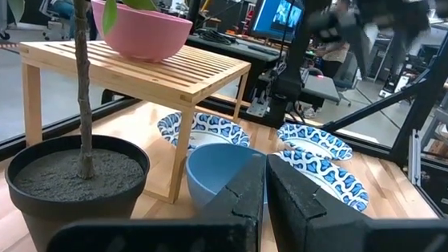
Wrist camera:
How much does the wrist need to advance for the fingertips to be even with the dark pot located at x=74, y=182, in millimetres? Leave out the unit.
114
Which one, up or down in the camera frame, makes the tool point straight at the dark pot located at x=74, y=182?
down
left or right of the jaws: the dark pot located at x=74, y=182
left
